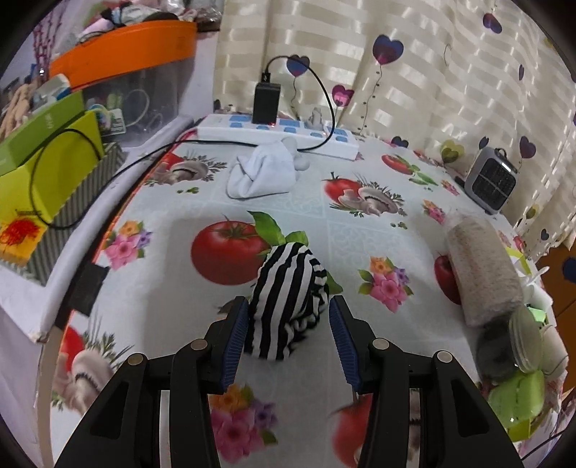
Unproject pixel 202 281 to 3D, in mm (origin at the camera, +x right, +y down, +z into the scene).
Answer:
(-65, 28, 160)

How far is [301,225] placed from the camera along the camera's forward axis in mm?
214

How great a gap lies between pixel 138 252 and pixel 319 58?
0.416 meters

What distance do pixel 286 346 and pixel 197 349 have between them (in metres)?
0.065

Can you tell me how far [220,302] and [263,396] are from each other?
0.073 meters

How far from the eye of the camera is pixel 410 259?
20.9cm

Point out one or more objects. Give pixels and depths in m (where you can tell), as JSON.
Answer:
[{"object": "patterned tablecloth", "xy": [360, 230], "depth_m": 0.223}, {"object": "white power strip", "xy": [281, 135]}, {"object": "small grey heater", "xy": [491, 184]}, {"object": "black charger", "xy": [265, 103], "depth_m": 0.281}, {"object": "clear jar", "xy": [504, 346]}]

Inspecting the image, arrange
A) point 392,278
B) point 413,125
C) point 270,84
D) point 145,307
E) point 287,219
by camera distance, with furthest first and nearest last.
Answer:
point 413,125 > point 270,84 > point 287,219 > point 392,278 > point 145,307

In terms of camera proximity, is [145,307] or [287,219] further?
[287,219]

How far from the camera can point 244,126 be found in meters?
0.300

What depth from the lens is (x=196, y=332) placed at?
0.135 meters

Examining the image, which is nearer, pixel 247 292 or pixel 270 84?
pixel 247 292

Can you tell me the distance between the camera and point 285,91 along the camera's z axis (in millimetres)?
353

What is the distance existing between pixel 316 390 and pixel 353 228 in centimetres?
15.9

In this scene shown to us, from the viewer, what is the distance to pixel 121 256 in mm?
158

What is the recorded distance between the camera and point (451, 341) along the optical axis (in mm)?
152

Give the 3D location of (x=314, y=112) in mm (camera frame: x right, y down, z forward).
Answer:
(45, -220, 321)

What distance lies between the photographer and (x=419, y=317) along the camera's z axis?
16.6cm
